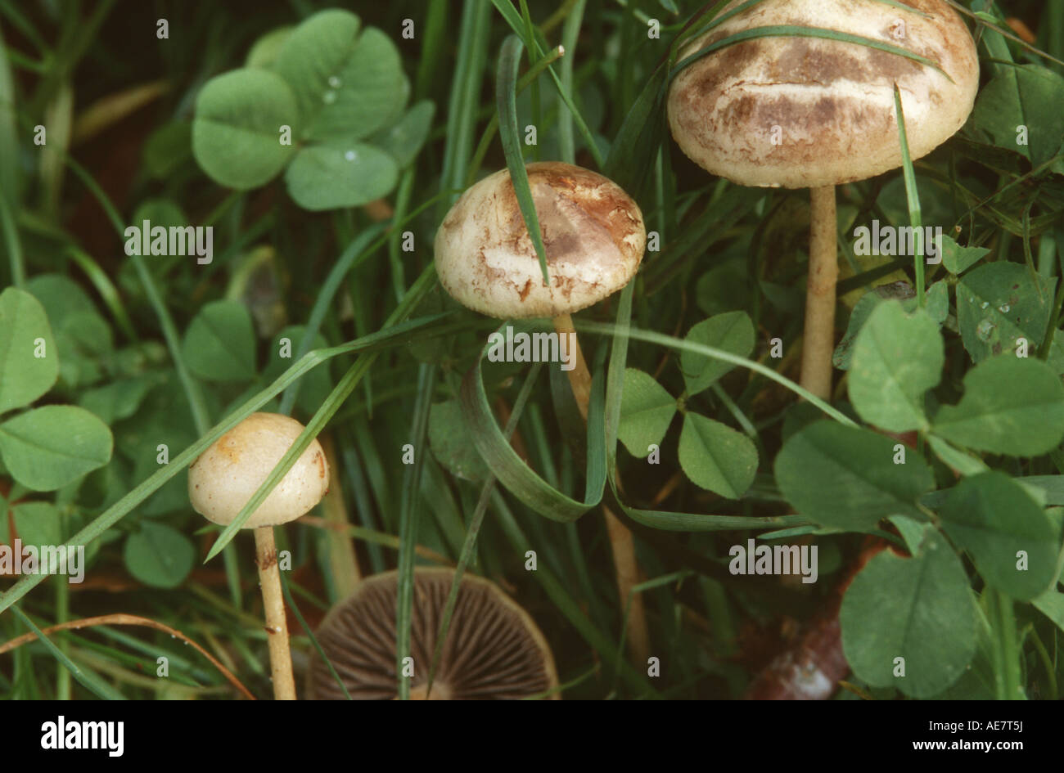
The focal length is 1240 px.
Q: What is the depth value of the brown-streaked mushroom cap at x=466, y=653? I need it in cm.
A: Looking through the camera, the brown-streaked mushroom cap at x=466, y=653 is about 20.3 cm away.
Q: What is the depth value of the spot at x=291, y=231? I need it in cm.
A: Looking through the camera, the spot at x=291, y=231 is about 24.9 cm away.
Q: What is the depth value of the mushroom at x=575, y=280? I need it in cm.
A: Looking through the camera, the mushroom at x=575, y=280 is about 16.0 cm away.
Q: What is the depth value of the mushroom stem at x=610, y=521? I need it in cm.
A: Looking through the camera, the mushroom stem at x=610, y=521 is about 19.2 cm away.
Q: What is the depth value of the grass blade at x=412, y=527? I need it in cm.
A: Looking through the camera, the grass blade at x=412, y=527 is about 19.3 cm away.
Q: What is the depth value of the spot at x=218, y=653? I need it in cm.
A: Looking through the camera, the spot at x=218, y=653 is about 21.2 cm away.
